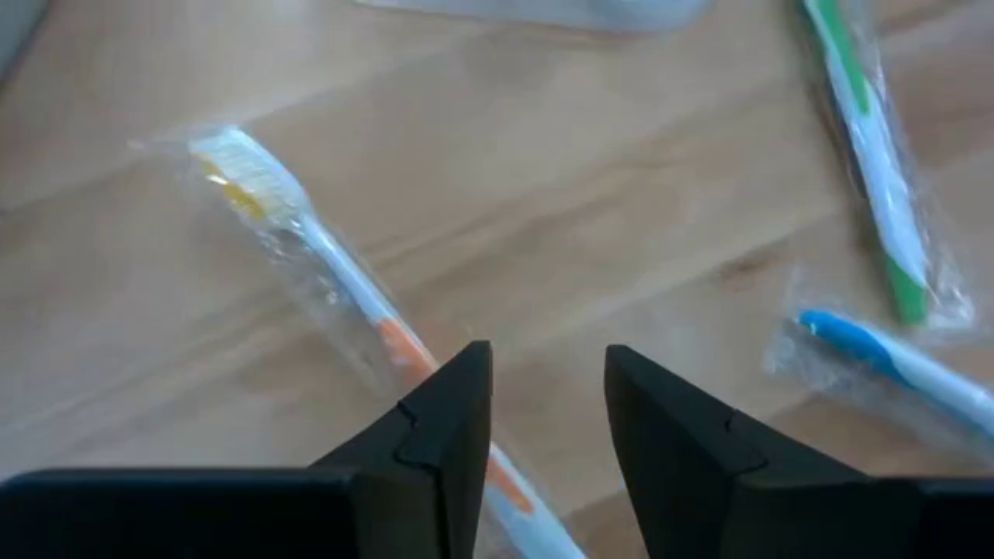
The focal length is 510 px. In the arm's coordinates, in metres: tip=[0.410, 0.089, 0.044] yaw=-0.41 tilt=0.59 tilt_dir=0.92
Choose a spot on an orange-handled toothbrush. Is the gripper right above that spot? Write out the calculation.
Orange-handled toothbrush: pixel (401, 343)
Going straight down, the gripper lands at: (522, 376)
Gap right in the picture: about -0.033 m
Gap up in the picture: about 0.008 m
Picture right, in the arm's axes = (cos(yaw), sin(yaw)) = (cos(-0.41), sin(-0.41)) = (0.917, -0.399)
Picture up, in the arm's axes = (-sin(yaw), cos(yaw)) = (0.399, 0.917)
Move = gap right * picture right + gap up * picture up = -0.033 * (0.917, -0.399) + 0.008 * (0.399, 0.917) = (-0.027, 0.021) m
Goal = tip + move = (0.410, 0.089) + (-0.027, 0.021) = (0.383, 0.110) m
Length of the move = sqrt((-0.027)^2 + 0.021^2) = 0.034 m
Lined up (within 0.02 m)? 0.034 >= 0.02, so no
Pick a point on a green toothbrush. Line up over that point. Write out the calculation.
Green toothbrush: pixel (870, 142)
Going straight down, the gripper lands at: (522, 376)
Gap right in the picture: about 0.099 m
Gap up in the picture: about 0.066 m
Picture right, in the arm's axes = (cos(yaw), sin(yaw)) = (cos(-0.41), sin(-0.41)) = (0.917, -0.399)
Picture up, in the arm's axes = (-sin(yaw), cos(yaw)) = (0.399, 0.917)
Move = gap right * picture right + gap up * picture up = 0.099 * (0.917, -0.399) + 0.066 * (0.399, 0.917) = (0.117, 0.021) m
Goal = tip + move = (0.410, 0.089) + (0.117, 0.021) = (0.527, 0.110) m
Length of the move = sqrt(0.117^2 + 0.021^2) = 0.119 m
Already lined up (within 0.02 m)? 0.119 >= 0.02, so no
